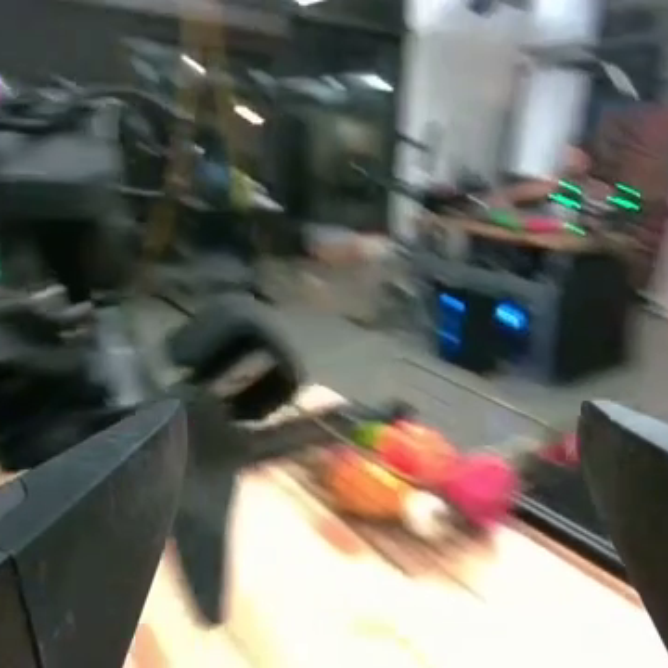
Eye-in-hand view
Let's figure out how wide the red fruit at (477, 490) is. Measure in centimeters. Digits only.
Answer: 7.4
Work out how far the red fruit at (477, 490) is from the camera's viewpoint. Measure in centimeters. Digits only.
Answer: 63.7
